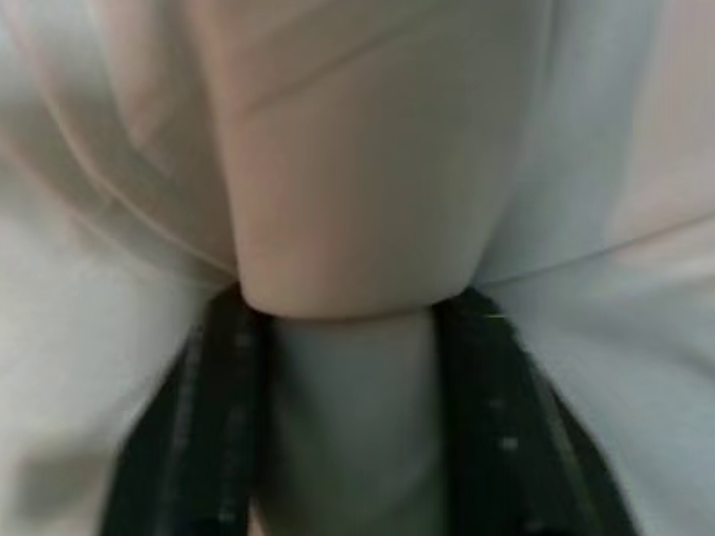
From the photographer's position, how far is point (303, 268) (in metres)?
0.076

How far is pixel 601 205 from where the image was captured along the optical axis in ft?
0.295

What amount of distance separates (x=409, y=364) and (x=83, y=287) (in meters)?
0.046

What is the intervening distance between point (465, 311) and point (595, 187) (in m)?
0.024

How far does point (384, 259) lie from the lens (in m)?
0.077

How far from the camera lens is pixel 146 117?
0.264ft

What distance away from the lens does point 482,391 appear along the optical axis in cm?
7.6

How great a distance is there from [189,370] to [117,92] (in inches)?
1.28

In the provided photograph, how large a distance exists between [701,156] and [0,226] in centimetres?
8.8

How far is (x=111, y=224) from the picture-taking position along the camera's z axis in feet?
0.299

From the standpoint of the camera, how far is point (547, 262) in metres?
0.092

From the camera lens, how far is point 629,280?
0.090 m

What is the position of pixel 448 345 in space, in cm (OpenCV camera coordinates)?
(1.0, 0.8, 8.1)

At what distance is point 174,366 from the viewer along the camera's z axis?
76 millimetres

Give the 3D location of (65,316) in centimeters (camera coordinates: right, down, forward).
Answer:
(-4.0, 0.7, 9.9)

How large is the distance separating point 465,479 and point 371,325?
1.8 cm

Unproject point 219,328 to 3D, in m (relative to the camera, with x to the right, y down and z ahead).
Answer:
(-0.014, 0.006, 0.075)
